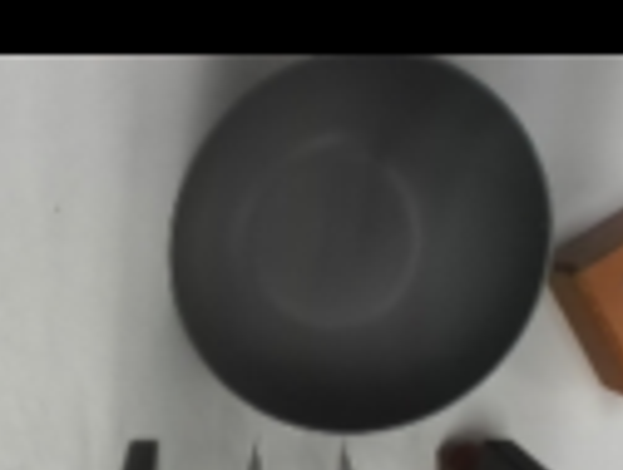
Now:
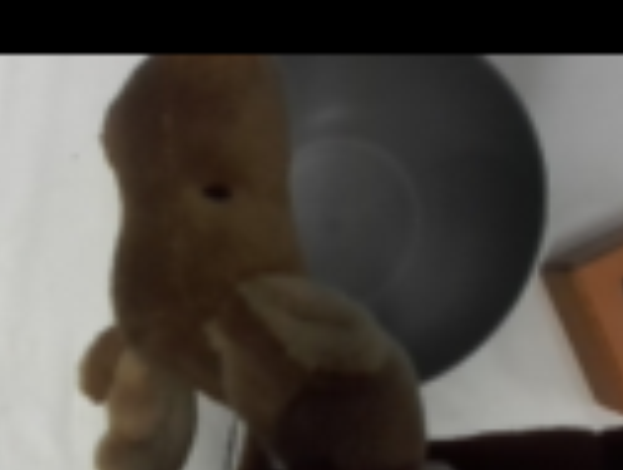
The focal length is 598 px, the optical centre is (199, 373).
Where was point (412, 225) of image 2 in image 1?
[411, 237]
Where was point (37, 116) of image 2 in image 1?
[11, 169]
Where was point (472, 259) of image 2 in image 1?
[478, 272]
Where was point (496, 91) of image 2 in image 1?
[493, 108]
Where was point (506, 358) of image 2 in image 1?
[514, 354]
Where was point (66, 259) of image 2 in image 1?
[64, 313]
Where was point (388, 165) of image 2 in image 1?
[381, 180]
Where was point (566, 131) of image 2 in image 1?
[555, 123]
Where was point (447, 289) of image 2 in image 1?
[455, 303]
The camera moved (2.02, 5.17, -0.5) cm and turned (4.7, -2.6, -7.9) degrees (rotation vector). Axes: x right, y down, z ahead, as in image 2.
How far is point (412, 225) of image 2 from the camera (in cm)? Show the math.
In image 1: (411, 237)
Lens distortion: small
With the camera's turn undone = (411, 237) rotated by (-4.7, 2.6, 7.9) degrees = (452, 318)
Disparity in y = 318 − 225 = 93 px
Pixels from centre = 318 − 373 = -55 px
Depth = (focal length × move down − pixels from centre × move ahead) / disparity = (598 × 5.17 − (-55) × (-0.5)) / 93 = (3091.66 − 27.5) / 93 = 3064.16 / 93 = 32.9 cm
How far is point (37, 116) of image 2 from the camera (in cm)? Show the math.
In image 1: (11, 169)
Lens distortion: small
With the camera's turn undone = (11, 169) rotated by (-4.7, 2.6, 7.9) degrees = (70, 203)
Disparity in y = 203 − 116 = 87 px
Pixels from centre = 203 − 373 = -170 px
Depth = (focal length × move down − pixels from centre × move ahead) / disparity = (598 × 5.17 − (-170) × (-0.5)) / 87 = (3091.66 − 85) / 87 = 3006.66 / 87 = 34.6 cm
